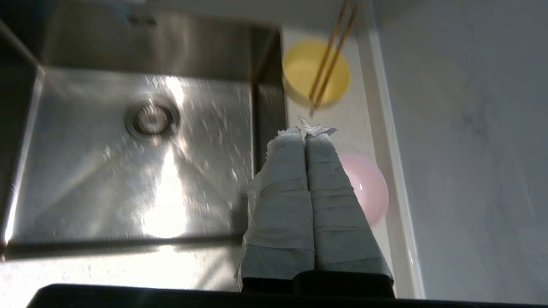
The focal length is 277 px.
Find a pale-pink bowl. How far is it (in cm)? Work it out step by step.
Position in the image: (368, 188)
Edges: (355, 154), (383, 216)
Size in the image = √((383 - 355)² + (216 - 154)²) = 68 px
Physical size ≈ 10.4 cm
Distance from the camera = focal length · physical size / size in the image = 277 · 10.4 / 68 = 42.4 cm
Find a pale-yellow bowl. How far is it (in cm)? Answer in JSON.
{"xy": [313, 70], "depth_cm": 50.5}
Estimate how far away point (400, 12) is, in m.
0.47
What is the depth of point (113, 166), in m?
0.58
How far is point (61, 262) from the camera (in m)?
0.51
